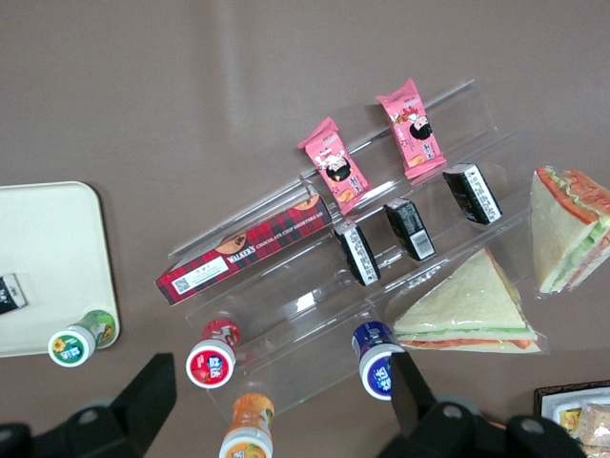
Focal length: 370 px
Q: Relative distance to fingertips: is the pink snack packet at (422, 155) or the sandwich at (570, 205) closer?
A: Nearer: the sandwich
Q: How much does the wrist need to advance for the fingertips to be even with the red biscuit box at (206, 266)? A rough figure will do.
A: 311 mm from the fingertips.
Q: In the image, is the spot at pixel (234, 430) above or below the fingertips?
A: In the image, the spot at pixel (234, 430) is below the fingertips.
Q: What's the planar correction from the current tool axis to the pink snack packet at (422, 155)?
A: You'd move 164 mm to the right and 110 mm up.
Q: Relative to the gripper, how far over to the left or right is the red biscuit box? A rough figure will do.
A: It's 123 mm to the left.
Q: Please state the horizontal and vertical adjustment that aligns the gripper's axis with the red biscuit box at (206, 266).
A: To line the gripper up with the red biscuit box at (206, 266) in its own frame, it should move 123 mm to the left and 34 mm down.
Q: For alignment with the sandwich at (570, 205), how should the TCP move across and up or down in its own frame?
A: Aligning the claw with the sandwich at (570, 205) in gripper coordinates takes 267 mm to the right and 50 mm up.
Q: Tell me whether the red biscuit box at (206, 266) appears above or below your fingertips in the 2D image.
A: In the 2D image, the red biscuit box at (206, 266) is above the fingertips.
